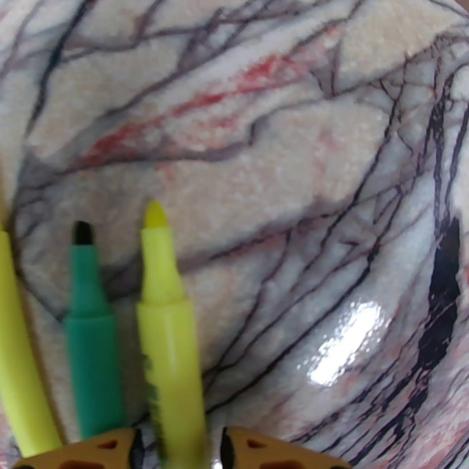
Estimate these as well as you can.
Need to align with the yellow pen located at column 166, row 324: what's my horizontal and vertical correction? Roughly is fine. 6 millimetres left and 26 millimetres up, roughly.
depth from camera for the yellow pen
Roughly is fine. Looks like 87 millimetres.
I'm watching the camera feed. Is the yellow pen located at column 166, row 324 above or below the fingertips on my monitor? In the 2D image, the yellow pen located at column 166, row 324 is above the fingertips.
